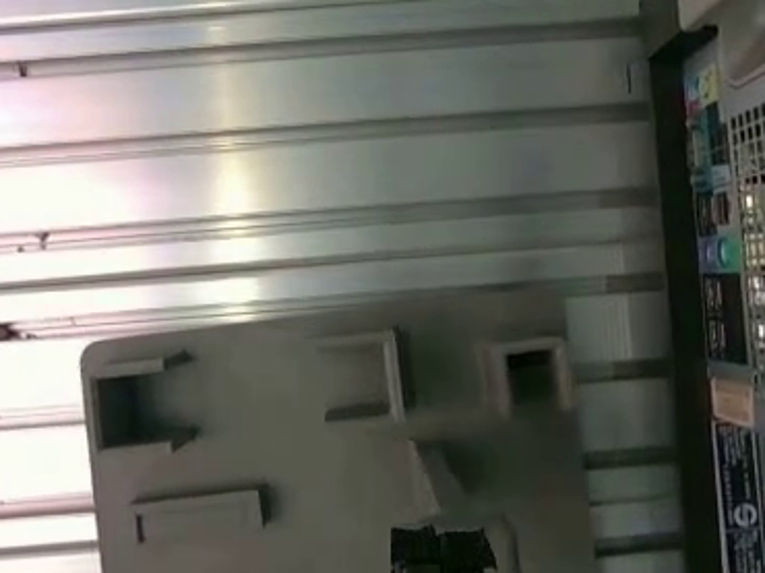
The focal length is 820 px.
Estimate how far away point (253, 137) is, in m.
0.376
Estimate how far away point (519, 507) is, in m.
0.365
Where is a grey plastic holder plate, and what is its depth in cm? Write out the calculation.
Position in the image: (263, 449)
Edge pixels: (98, 511), (581, 459)
Size in pixels = √((581 − 98)² + (511 − 459)²) = 486 px
Real size ≈ 21.5 cm
Depth = focal length × real size ÷ size in pixels = 820 × 21.5 ÷ 486 = 36.3 cm
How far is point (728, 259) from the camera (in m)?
0.332
